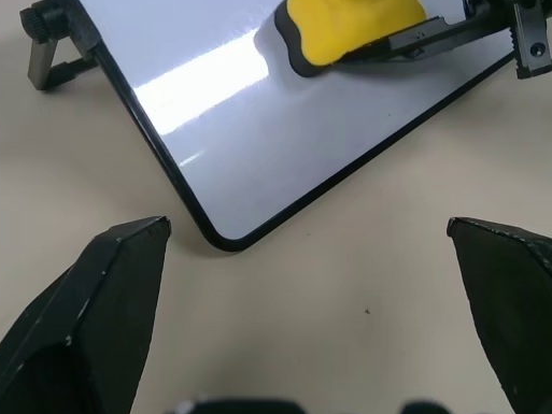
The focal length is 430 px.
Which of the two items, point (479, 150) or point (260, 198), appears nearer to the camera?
point (260, 198)

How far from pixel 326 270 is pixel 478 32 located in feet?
0.409

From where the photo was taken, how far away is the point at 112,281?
0.069m

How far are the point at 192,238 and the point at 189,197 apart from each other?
22mm

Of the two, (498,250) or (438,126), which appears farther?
(438,126)

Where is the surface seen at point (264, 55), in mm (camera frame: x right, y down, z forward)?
(-5, -66, 182)

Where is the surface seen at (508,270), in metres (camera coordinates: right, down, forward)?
(0.044, 0.012, 0.080)

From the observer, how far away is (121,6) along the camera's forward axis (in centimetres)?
15.7

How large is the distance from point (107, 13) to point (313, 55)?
8.3cm

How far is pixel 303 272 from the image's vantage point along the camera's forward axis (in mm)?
170

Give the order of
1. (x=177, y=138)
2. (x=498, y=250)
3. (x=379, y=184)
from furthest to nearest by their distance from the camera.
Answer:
(x=379, y=184) → (x=177, y=138) → (x=498, y=250)

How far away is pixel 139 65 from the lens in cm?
15.9

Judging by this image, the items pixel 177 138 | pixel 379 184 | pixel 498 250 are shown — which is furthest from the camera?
pixel 379 184

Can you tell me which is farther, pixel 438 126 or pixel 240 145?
pixel 438 126

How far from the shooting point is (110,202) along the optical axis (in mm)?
187

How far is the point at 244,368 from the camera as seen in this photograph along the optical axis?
141 millimetres

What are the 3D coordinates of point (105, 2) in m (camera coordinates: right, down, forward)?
(-0.063, -0.076, 0.155)

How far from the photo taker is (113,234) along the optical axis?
80 millimetres

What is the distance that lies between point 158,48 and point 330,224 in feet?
0.328

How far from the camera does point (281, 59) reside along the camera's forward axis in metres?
0.186

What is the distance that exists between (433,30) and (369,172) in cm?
6.8

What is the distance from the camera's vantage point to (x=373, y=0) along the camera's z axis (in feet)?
0.606

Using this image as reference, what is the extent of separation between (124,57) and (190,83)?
0.086 feet
